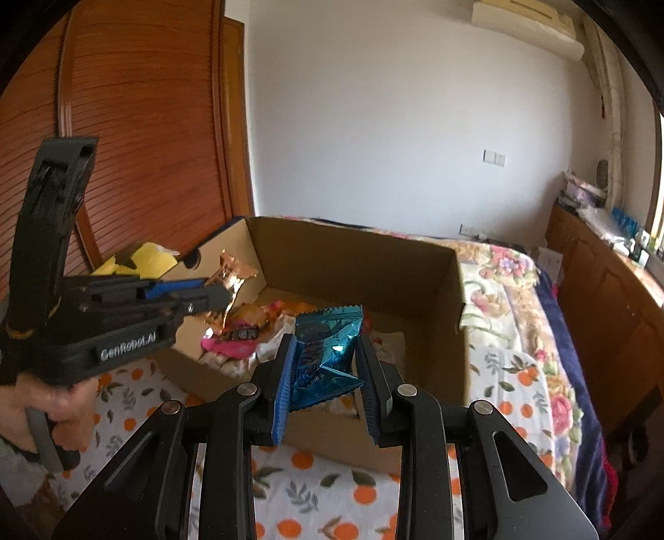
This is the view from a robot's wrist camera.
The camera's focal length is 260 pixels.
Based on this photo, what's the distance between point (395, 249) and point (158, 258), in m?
They're about 0.574 meters apart.
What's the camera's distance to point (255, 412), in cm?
Somewhere near 6.7 centimeters.
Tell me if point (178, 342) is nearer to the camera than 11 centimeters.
No.
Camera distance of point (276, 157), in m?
1.944 meters from the camera.
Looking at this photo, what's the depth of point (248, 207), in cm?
Close to 210.5 centimeters.
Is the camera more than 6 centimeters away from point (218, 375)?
Yes.
